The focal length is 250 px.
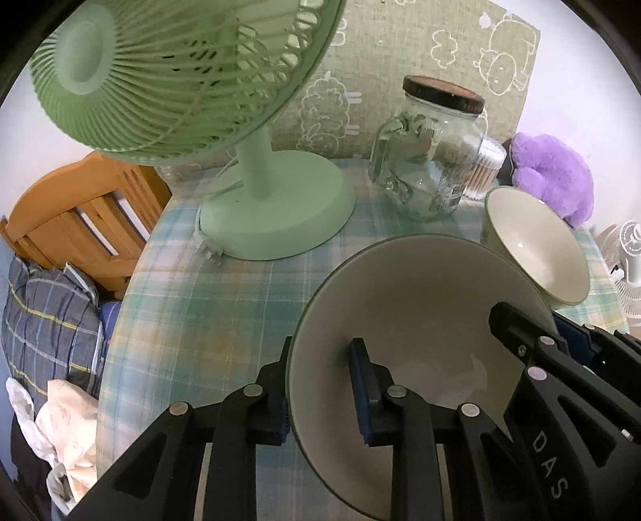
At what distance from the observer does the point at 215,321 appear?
0.186 meters

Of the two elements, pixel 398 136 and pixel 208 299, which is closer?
pixel 398 136

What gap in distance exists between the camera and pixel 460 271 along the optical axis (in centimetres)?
11.1

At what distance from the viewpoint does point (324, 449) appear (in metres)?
0.070

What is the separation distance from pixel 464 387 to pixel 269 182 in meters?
0.238

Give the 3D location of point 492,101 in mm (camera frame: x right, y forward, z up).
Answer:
(232, 207, 244)

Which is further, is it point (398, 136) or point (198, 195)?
point (198, 195)

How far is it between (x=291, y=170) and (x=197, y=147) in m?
0.155

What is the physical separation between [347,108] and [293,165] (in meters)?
0.105

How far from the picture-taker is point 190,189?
0.288 metres

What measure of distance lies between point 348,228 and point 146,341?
8.66 inches

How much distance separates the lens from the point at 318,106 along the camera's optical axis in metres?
0.252

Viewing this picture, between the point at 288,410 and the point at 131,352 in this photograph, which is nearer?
the point at 288,410

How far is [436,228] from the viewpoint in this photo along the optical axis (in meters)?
0.235

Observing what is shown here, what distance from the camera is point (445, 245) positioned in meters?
0.108

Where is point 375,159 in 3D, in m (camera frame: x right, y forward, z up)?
(0.046, 0.190, 0.103)

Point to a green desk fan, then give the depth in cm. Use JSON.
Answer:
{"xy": [257, 188], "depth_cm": 22.6}

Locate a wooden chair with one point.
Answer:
(80, 225)

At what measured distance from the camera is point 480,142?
0.161m
